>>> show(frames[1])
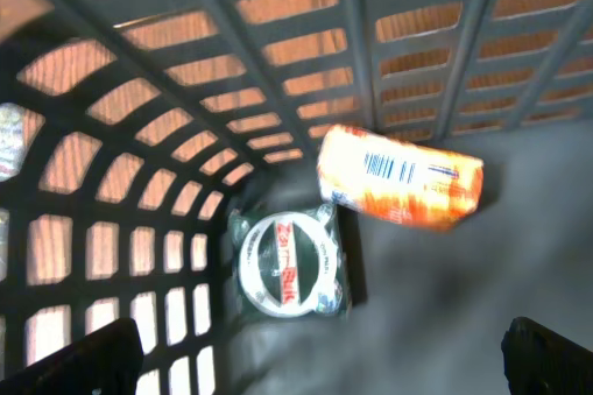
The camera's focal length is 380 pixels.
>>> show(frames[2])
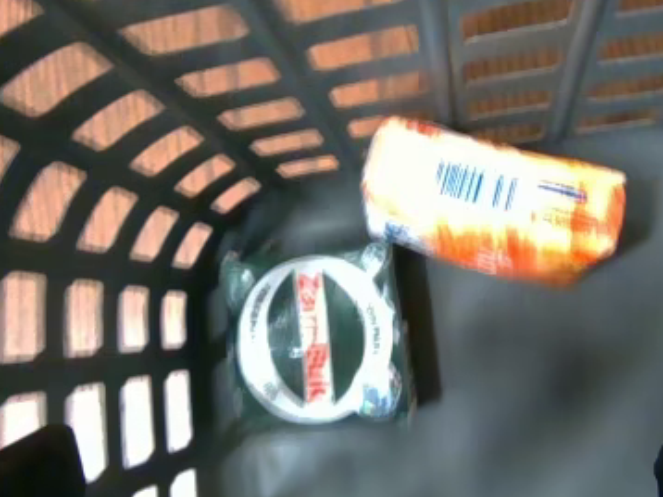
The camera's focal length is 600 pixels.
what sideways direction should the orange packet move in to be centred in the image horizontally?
left

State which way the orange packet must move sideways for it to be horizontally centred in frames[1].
left

